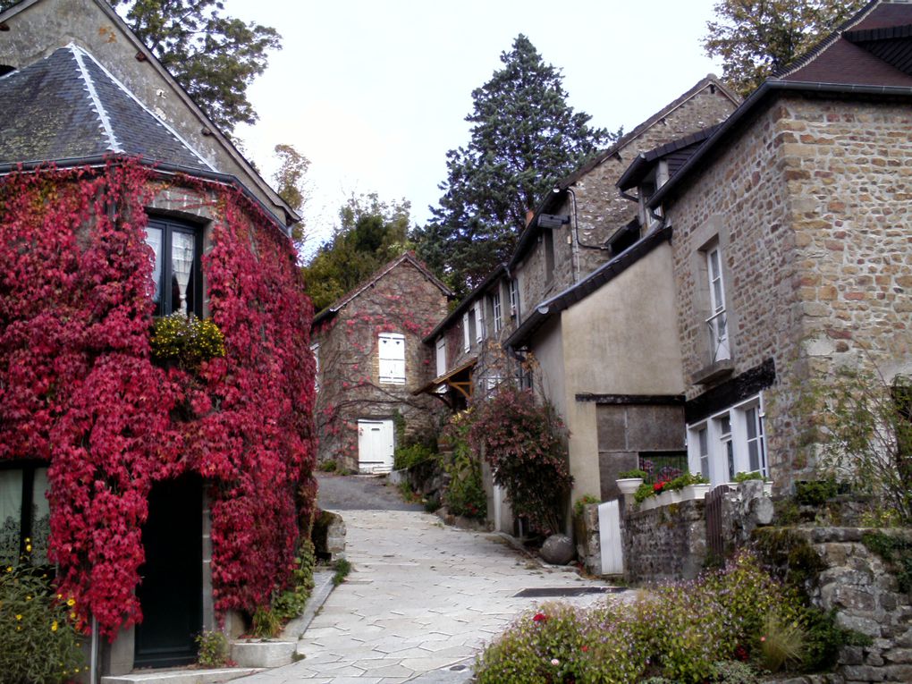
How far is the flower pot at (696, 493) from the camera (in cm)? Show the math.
Endpoints: (679, 493), (709, 490)
Physical span ~ 36.7 cm
Apparent span = sqrt((709 - 679)**2 + (493 - 490)**2) = 30 px
Focal length ~ 1020 px
Depth = focal length * physical span / apparent span = 1020 * 36.7 / 30 = 1247.8 cm
